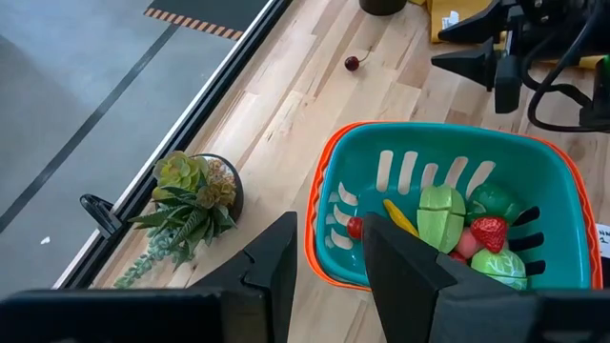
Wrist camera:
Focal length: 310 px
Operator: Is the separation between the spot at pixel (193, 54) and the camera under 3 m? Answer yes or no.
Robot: yes
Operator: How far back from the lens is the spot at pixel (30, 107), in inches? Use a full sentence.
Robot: Measured from the camera, the spot at pixel (30, 107) is 70.0 in away.
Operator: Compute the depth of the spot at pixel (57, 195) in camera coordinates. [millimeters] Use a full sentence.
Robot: The spot at pixel (57, 195) is at a depth of 1483 mm.
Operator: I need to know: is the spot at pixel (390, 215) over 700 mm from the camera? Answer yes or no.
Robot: no
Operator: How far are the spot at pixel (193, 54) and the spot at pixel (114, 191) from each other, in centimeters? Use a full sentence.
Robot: From the spot at pixel (193, 54) to the spot at pixel (114, 191) it is 87.1 cm.
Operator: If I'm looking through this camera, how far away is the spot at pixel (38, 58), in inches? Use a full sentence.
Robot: The range from the camera to the spot at pixel (38, 58) is 77.2 in.
